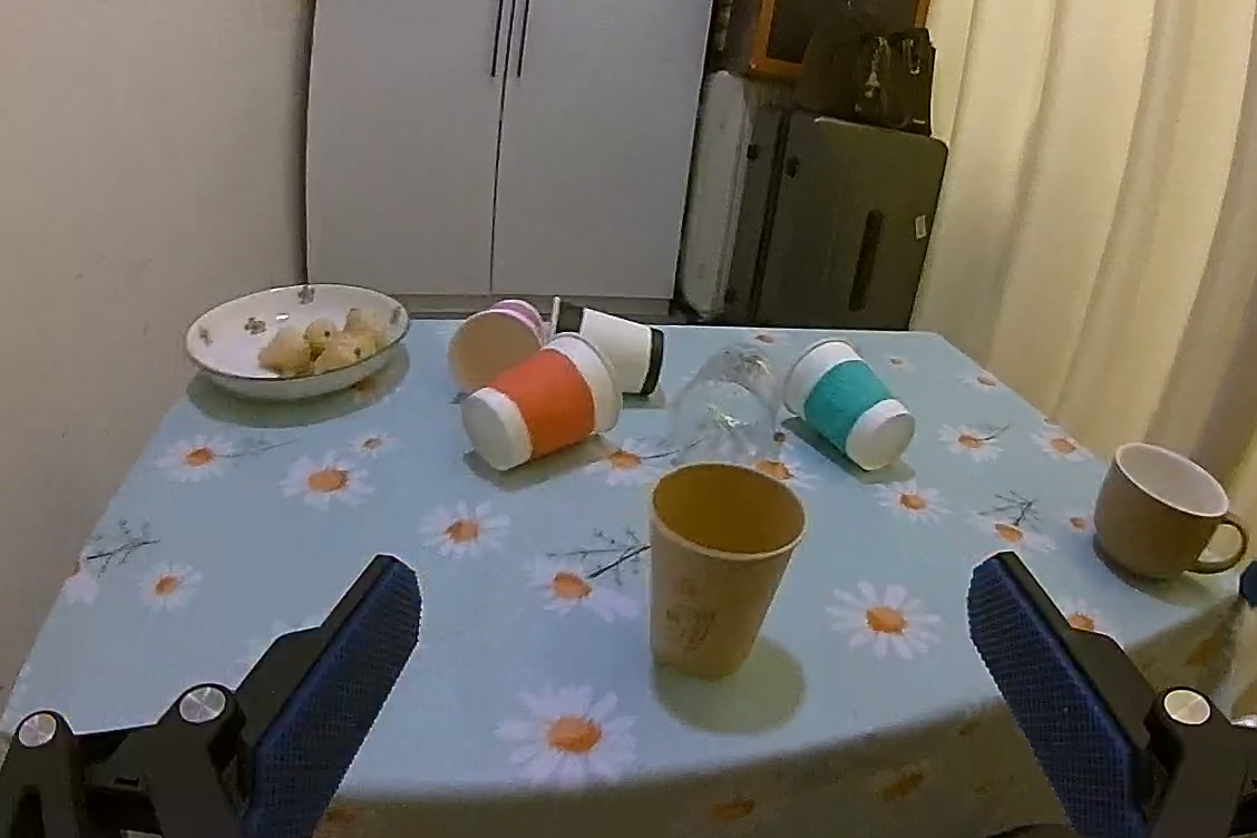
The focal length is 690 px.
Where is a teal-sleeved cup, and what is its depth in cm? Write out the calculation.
Location: (835, 392)
Edge pixels: (798, 359), (904, 449)
Span in pixels = √((904 - 798)² + (449 - 359)²) = 139 px
Real span ≈ 10.9 cm
Depth = focal length × real span / span in pixels = 690 × 10.9 / 139 = 54.1 cm
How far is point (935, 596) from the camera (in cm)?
38.6
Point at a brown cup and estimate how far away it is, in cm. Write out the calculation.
Location: (729, 528)
Edge pixels: (651, 569), (783, 573)
Span in pixels = √((783 - 651)² + (573 - 569)²) = 132 px
Real span ≈ 5.7 cm
Depth = focal length × real span / span in pixels = 690 × 5.7 / 132 = 29.8 cm
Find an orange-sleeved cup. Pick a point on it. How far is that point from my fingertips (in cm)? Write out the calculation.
Where the fingertips would meet: at (698, 549), depth ≈ 13.1 cm
Orange-sleeved cup: at (562, 397), depth ≈ 44.7 cm
Forward = object depth - fingertip depth = 44.7 - 13.1 = 31.6 cm
Right of the fingertips ≈ -9.0 cm
Down from the fingertips ≈ -1.7 cm
Straight-line distance = √(forward² + right² + down²) = √(31.6² + (-9.0)² + (-1.7)²) = 32.9 cm
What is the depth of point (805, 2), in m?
1.398
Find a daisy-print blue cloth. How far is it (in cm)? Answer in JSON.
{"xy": [543, 795], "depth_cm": 23.9}
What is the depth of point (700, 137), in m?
1.766
